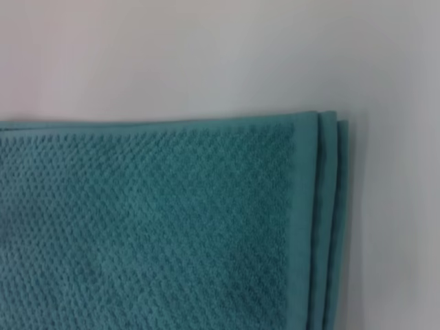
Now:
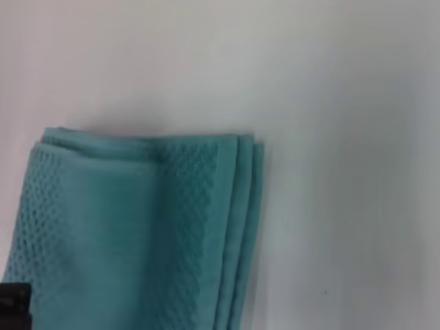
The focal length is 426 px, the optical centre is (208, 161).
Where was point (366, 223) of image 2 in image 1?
[384, 213]
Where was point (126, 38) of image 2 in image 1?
[145, 16]
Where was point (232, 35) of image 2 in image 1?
[255, 18]
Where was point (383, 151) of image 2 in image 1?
[404, 142]
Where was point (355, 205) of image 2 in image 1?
[373, 195]
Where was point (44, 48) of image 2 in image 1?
[59, 23]
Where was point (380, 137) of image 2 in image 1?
[402, 128]
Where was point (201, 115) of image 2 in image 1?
[220, 98]
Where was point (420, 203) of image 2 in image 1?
[438, 194]
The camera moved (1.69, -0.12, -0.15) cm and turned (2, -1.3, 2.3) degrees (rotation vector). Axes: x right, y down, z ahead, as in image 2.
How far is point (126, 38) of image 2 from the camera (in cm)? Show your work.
Match in image 1: (145, 16)
Lens distortion: small
With the camera's turn undone = (145, 16) rotated by (-2, 1.3, -2.3) degrees = (150, 35)
Parallax in x = 150 - 126 = 24 px
Pixels from centre = 150 - 208 = -58 px
Depth = (focal length * move right - pixels from centre * move ahead) / parallax = (426 * 1.69 - (-58) * (-0.15)) / 24 = (719.94 - 8.7) / 24 = 711.24 / 24 = 29.6 cm
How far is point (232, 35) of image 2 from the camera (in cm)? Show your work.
Match in image 1: (255, 18)
Lens distortion: small
With the camera's turn undone = (255, 18) rotated by (-2, 1.3, -2.3) degrees = (259, 32)
Parallax in x = 259 - 232 = 27 px
Pixels from centre = 259 - 208 = 51 px
Depth = (focal length * move right - pixels from centre * move ahead) / parallax = (426 * 1.69 - 51 * (-0.15)) / 27 = (719.94 - (-7.65)) / 27 = 727.59 / 27 = 26.9 cm
